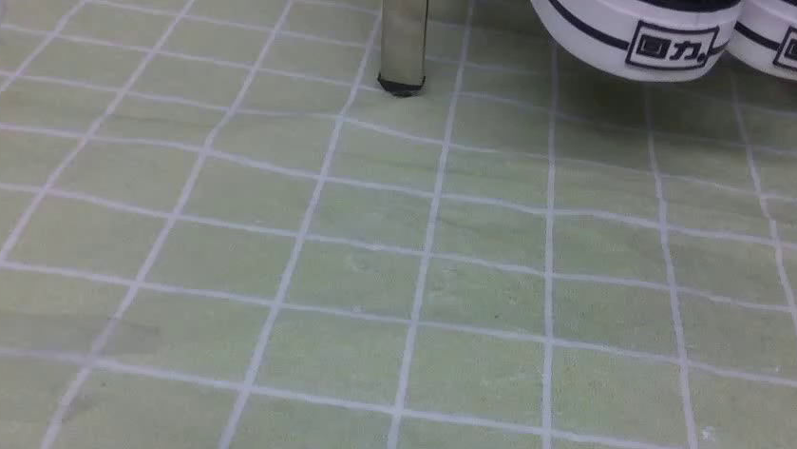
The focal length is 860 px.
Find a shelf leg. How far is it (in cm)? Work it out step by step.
Position in the image: (404, 32)
Endpoints: (380, 39), (426, 42)
Apparent size = sqrt((426 - 380)^2 + (42 - 39)^2) = 46 px
Real size ≈ 2.1 cm
Distance = focal length * real size / apparent size = 860 * 2.1 / 46 = 39.3 cm
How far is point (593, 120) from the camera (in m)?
0.41
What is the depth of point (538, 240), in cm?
34.3
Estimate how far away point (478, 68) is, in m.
0.43
